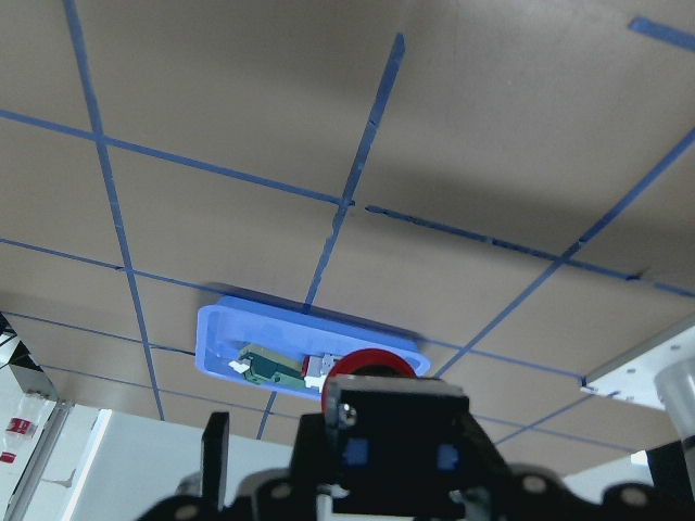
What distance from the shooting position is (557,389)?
80.2cm

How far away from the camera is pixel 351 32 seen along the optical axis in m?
0.358

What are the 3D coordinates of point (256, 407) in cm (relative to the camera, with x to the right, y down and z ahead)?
(-19.7, 31.2, 107.2)

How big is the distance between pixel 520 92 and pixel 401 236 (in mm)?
201

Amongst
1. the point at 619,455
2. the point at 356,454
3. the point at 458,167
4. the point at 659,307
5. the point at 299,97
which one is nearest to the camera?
the point at 356,454

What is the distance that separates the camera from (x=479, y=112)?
0.399 m

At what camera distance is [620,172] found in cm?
43.0

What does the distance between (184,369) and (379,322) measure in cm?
44.3

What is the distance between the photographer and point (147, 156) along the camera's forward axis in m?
0.488

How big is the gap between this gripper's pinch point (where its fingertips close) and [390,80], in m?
0.299

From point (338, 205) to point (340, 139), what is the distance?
8.7cm

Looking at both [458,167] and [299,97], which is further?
[458,167]

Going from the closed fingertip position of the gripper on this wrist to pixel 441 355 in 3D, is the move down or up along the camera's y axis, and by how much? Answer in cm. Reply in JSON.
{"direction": "down", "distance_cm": 8.5}

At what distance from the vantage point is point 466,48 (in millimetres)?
357

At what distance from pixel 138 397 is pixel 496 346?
0.807 m

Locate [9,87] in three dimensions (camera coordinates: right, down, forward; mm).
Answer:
(-297, -151, 437)

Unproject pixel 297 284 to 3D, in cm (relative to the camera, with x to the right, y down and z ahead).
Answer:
(-6.7, 3.1, 64.5)

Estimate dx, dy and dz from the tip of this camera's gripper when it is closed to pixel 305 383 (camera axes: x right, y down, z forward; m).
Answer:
(-0.085, 0.147, 0.680)

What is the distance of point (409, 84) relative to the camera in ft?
1.268

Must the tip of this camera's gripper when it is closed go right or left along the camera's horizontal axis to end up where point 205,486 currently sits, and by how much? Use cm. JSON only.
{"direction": "left", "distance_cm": 6.5}

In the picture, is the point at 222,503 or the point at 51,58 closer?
the point at 222,503

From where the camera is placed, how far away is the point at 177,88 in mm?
417

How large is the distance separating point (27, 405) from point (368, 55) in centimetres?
123.9

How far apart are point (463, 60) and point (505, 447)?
3.047ft

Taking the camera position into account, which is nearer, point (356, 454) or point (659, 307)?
point (356, 454)

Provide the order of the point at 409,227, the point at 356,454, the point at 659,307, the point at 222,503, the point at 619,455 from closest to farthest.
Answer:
the point at 356,454 < the point at 222,503 < the point at 409,227 < the point at 659,307 < the point at 619,455

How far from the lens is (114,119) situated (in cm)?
45.4
